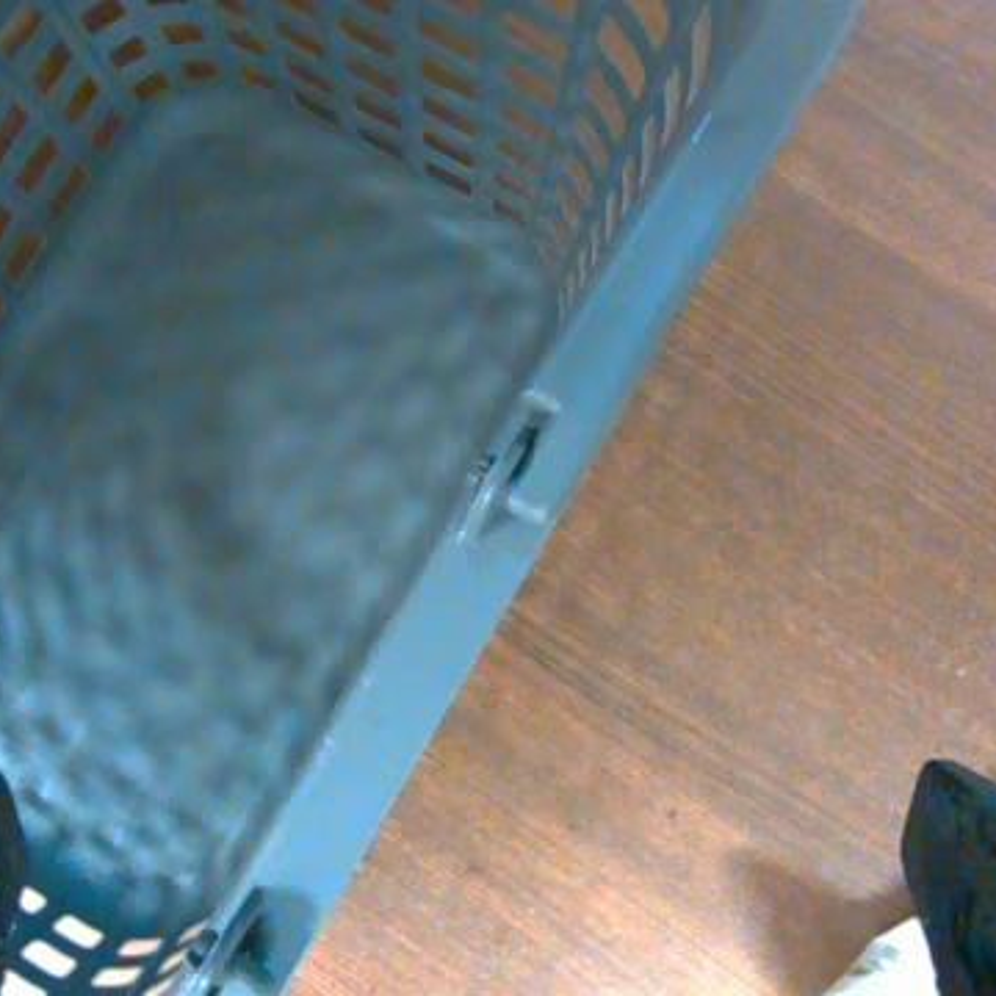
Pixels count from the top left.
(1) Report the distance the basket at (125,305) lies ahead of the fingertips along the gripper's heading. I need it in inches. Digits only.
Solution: 13.8
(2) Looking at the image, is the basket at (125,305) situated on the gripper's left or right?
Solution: left
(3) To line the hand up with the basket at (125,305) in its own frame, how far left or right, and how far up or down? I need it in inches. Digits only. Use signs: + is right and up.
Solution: [-6.5, -1.2]
